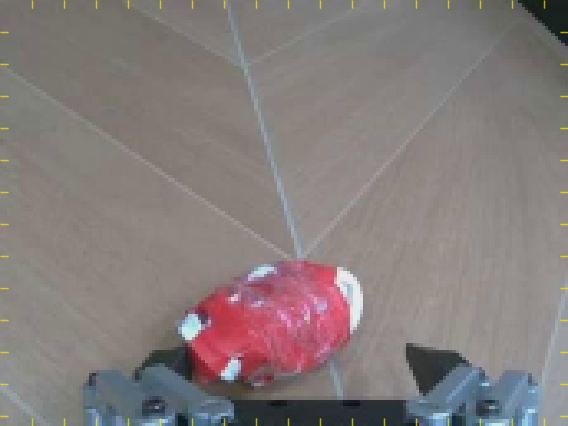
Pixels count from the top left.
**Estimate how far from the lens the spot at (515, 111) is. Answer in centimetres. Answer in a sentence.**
I'd estimate 47.6 cm.

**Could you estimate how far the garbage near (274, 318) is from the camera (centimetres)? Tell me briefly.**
Estimated at 19.1 cm.

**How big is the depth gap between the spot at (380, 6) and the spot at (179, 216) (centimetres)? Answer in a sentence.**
The gap is 29.9 cm.

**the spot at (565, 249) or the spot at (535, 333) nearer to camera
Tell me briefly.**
The spot at (535, 333), it seems.

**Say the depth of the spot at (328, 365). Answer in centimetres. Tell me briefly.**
Maybe 23.4 cm.

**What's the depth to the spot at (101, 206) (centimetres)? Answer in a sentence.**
That's 26.9 cm.

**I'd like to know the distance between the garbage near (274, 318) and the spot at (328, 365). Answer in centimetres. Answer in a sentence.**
I'd say 5.9 cm.

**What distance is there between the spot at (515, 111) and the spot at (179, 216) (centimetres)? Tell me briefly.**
Around 35.4 cm, point to point.

